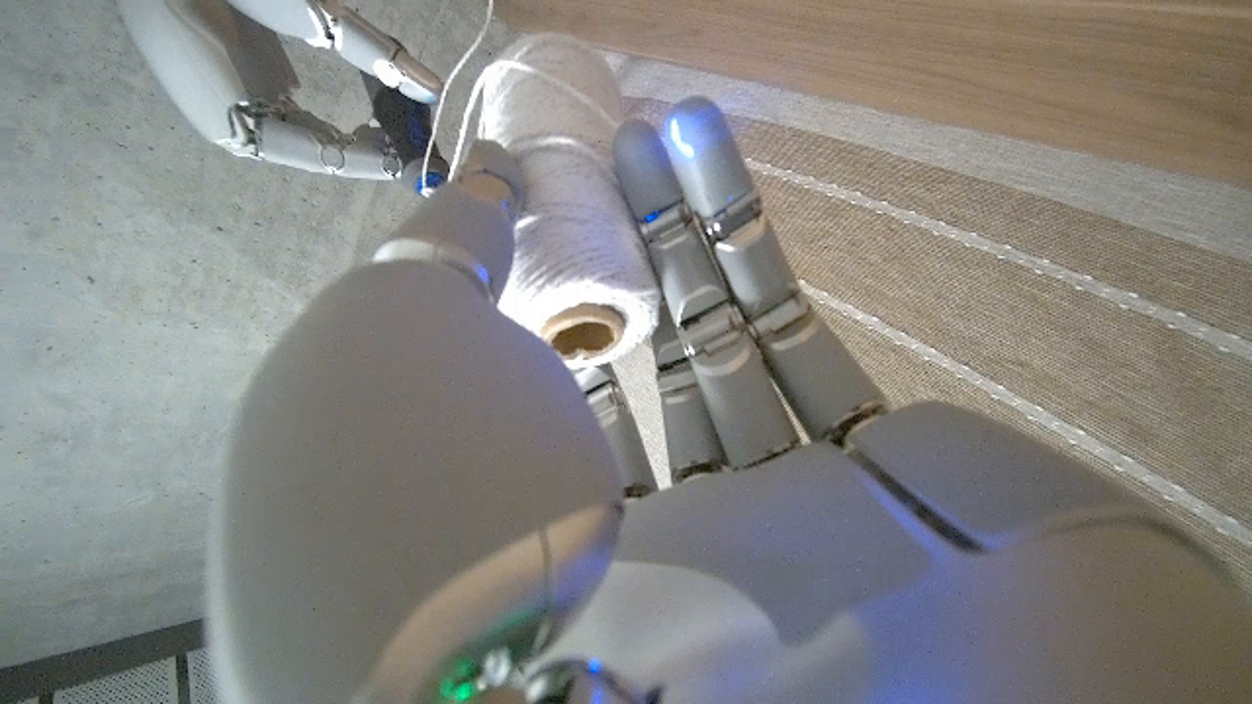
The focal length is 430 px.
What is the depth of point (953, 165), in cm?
45.1
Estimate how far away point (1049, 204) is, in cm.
40.3
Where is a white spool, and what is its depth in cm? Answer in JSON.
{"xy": [580, 296], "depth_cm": 11.0}
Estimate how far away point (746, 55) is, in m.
0.55
